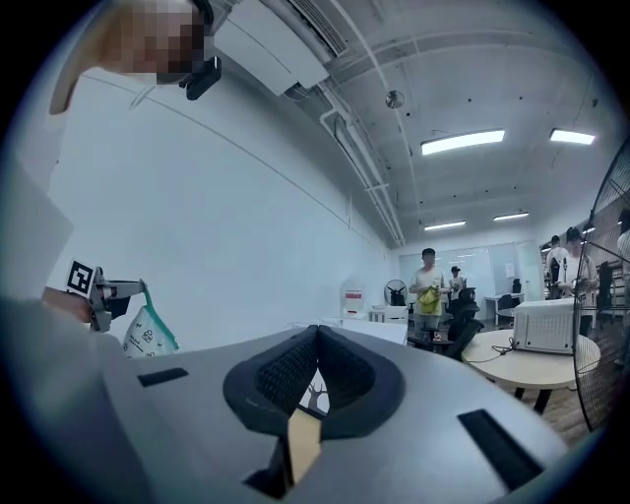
Do you think the surface at [304, 127] or the surface at [241, 172] is closer to the camera?
The surface at [241, 172].
Determine whether the surface at [397, 319] is positioned at a distance of less than 1.1 metres from the camera. Write 1 for yes and 0 for no.
0
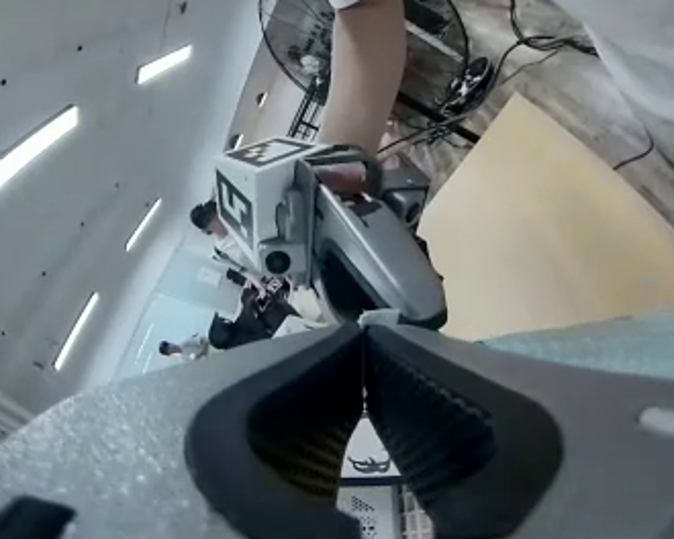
Do you think the surface at [521, 270] or the surface at [576, 172] is closer to the camera?
The surface at [576, 172].
Determine whether the surface at [284, 256] is positioned at a distance of less than 0.1 metres from the camera. Write 1 for yes and 0 for no.
0
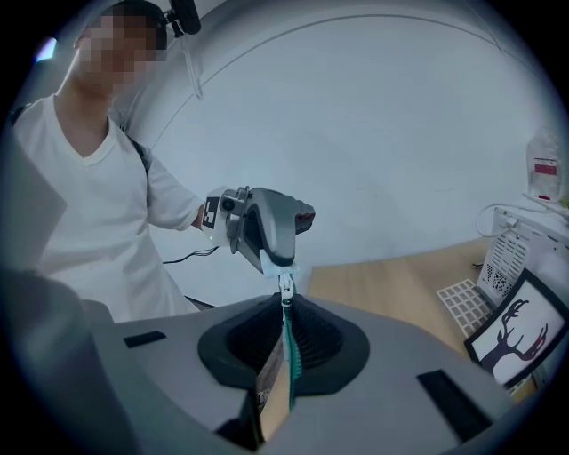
Do you think the surface at [240, 203] or the surface at [337, 251] is closer to the camera?
The surface at [240, 203].
Determine whether the surface at [336, 266] is positioned at a distance of less than 0.4 metres from the camera. Write 1 for yes and 0 for no.
0
